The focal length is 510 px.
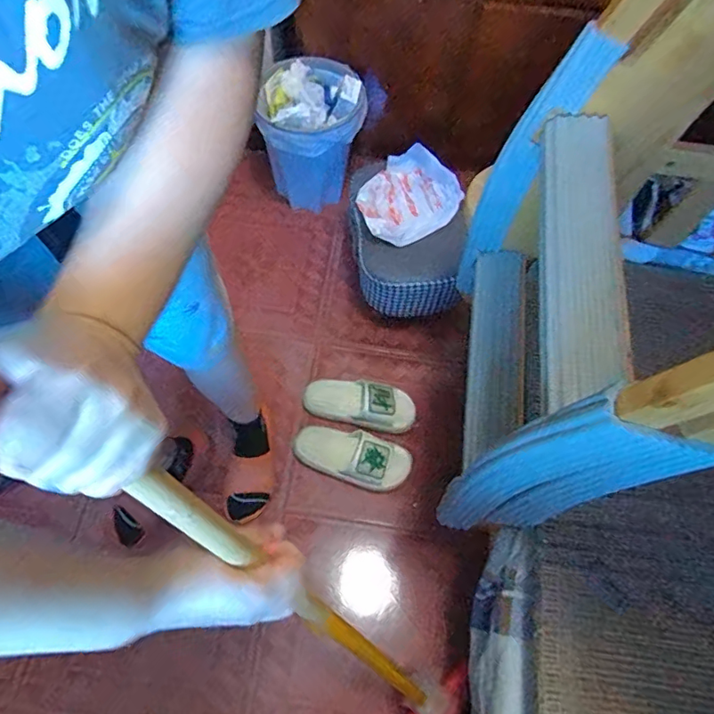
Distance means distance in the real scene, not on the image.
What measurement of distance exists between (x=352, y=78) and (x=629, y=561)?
106.4 cm

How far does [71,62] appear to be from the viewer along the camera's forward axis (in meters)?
0.20

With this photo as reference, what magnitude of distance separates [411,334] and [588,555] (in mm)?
647

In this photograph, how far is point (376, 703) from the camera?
0.87 meters

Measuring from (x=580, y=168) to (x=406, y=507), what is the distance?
0.73 m

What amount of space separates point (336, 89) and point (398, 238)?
1.261ft

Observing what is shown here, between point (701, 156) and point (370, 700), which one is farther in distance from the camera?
point (370, 700)

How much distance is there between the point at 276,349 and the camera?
1195mm

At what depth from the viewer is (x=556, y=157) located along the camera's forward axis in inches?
23.91

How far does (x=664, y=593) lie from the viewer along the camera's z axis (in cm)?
72.0

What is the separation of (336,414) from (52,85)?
3.141ft

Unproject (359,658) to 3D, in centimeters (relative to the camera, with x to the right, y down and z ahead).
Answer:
(0.4, 52.7, 89.4)

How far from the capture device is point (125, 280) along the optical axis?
0.968ft

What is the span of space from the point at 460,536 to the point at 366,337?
0.50m

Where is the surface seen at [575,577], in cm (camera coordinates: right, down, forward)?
(29.9, 30.1, 69.9)

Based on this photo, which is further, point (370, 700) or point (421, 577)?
point (421, 577)

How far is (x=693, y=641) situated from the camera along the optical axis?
2.308 feet

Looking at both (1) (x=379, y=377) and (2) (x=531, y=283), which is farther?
(1) (x=379, y=377)

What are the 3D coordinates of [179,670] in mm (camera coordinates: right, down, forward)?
(-324, 572, 931)

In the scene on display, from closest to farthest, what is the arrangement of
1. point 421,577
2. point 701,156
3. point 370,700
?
point 701,156 < point 370,700 < point 421,577

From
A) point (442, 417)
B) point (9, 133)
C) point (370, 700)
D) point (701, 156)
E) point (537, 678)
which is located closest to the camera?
point (9, 133)

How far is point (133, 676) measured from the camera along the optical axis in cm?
91.7

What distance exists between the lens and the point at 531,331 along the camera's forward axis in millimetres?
769
